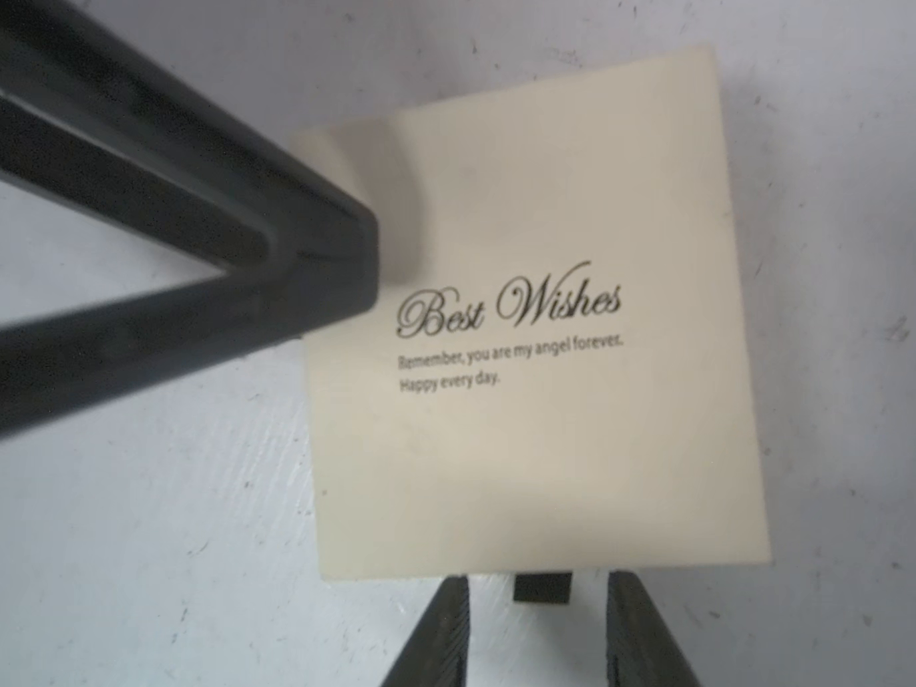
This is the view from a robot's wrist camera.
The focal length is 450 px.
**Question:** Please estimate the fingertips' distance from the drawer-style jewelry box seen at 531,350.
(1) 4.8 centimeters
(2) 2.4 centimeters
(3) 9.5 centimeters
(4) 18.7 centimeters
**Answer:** 1

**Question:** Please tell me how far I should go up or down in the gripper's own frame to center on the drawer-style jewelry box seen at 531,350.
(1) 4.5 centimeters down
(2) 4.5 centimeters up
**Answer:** 2

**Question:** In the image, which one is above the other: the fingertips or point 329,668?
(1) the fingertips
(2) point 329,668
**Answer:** 1

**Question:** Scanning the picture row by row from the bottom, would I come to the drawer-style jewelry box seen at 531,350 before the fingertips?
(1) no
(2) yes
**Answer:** 1

